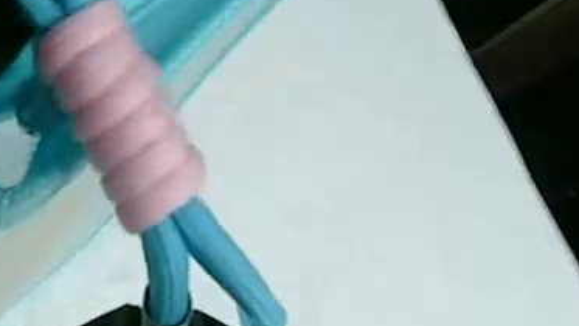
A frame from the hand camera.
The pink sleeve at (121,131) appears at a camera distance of 11.4 centimetres.
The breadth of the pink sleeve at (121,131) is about 1.6 centimetres.
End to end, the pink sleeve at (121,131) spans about 3.5 centimetres.
